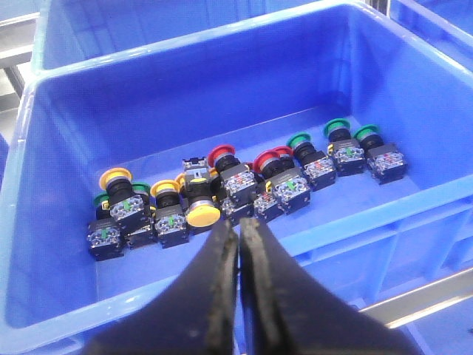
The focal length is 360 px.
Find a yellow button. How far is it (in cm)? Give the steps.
Position in the image: (204, 214)
Endpoints: (187, 215), (219, 215)
Size in pixels = 219 - 187 = 32 px
Physical size ≈ 3.7 cm
Distance from the camera = focal length × physical size / size in pixels = 360 × 3.7 / 32 = 41.6 cm
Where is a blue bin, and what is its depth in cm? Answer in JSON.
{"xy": [245, 84], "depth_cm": 51.0}
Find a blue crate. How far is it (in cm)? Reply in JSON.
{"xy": [77, 29], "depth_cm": 69.2}
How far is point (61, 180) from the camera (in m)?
0.404
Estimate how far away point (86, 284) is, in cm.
37.9
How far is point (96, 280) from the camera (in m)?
0.408
